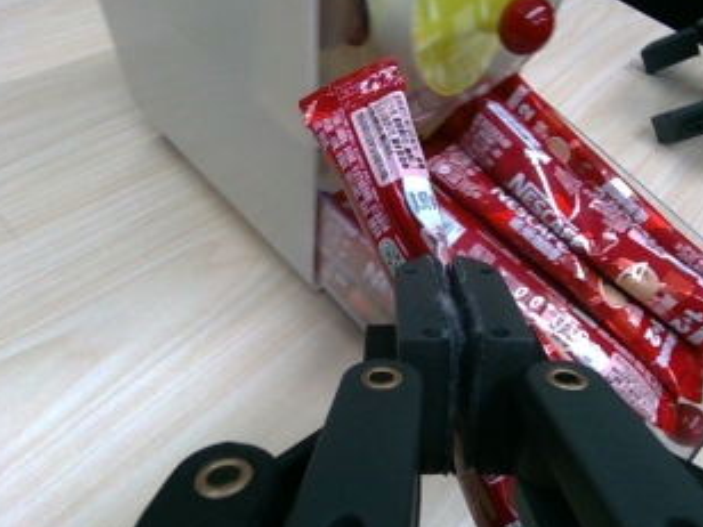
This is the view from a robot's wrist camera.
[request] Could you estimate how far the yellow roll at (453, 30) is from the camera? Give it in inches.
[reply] 6.2
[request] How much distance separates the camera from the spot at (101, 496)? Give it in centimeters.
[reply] 19.0
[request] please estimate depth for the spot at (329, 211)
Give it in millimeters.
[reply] 193
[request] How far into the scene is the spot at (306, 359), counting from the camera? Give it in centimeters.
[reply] 22.6
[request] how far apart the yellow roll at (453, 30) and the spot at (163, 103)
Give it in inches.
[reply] 5.9
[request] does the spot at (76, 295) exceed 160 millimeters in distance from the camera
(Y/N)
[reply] Y
